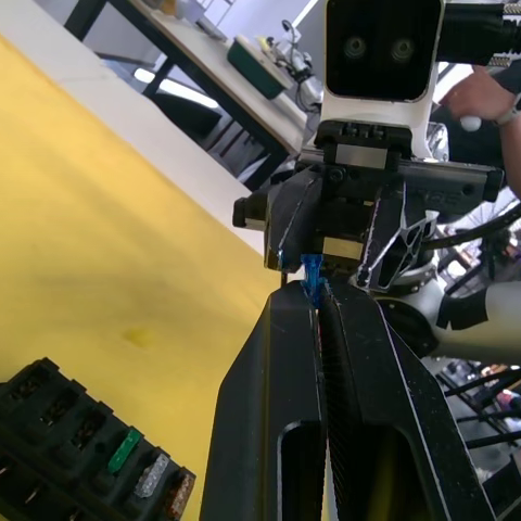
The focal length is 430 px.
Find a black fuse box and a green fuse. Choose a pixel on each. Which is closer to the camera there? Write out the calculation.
Black fuse box: at (42, 450), depth ≈ 15.5 cm
Green fuse: at (134, 436), depth ≈ 17.6 cm
Comparison: 15.5 < 17.6
Closer: black fuse box
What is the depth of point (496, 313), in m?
0.323
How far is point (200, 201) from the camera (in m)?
0.528
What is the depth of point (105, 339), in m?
0.249
